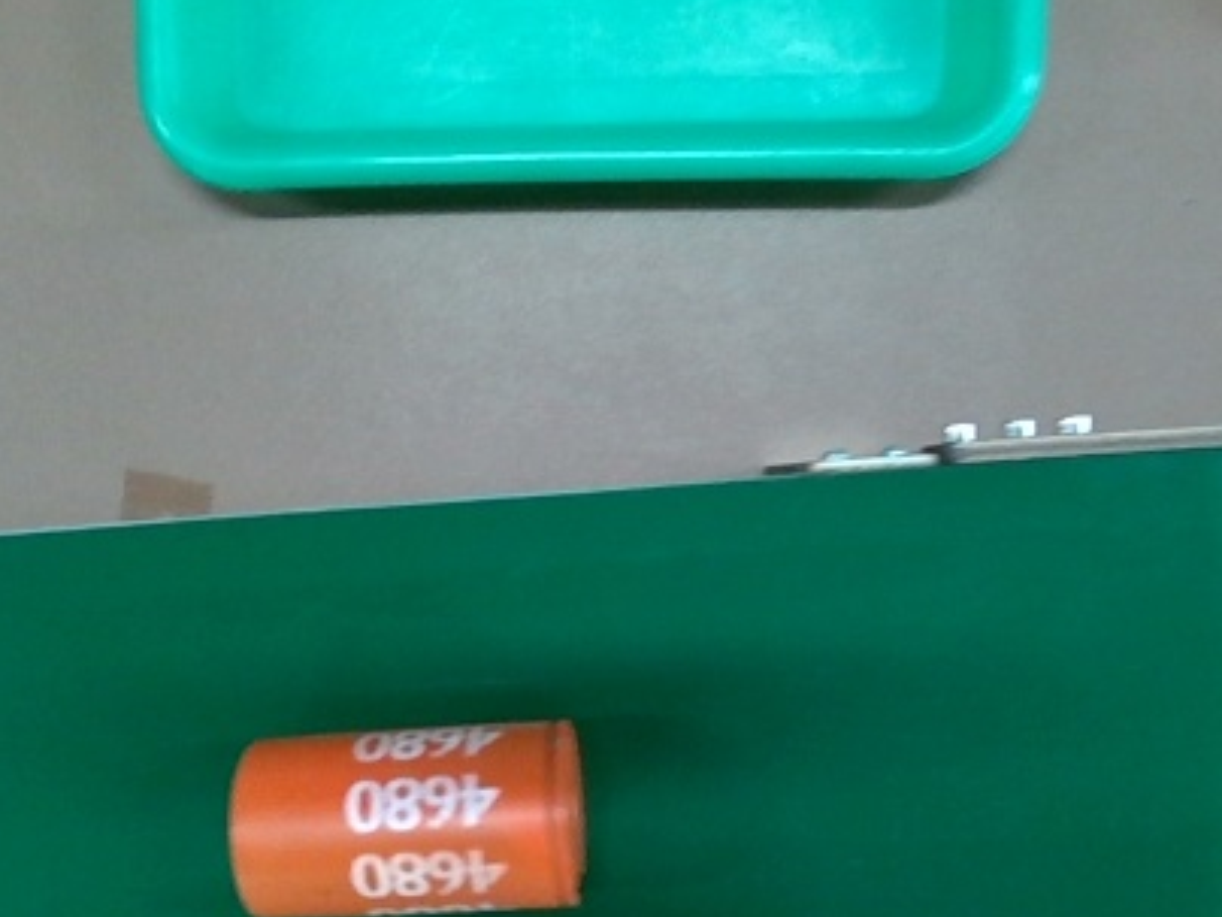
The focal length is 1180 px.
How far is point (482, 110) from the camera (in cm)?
34.9
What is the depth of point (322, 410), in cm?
36.5
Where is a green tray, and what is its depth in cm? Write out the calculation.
Position in the image: (334, 34)
Edges: (140, 40), (1042, 40)
Span in pixels = 1042 - 140 = 902 px
Real span ≈ 25.1 cm
Depth = focal length × real span / span in pixels = 1180 × 25.1 / 902 = 32.8 cm
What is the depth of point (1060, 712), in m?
0.295
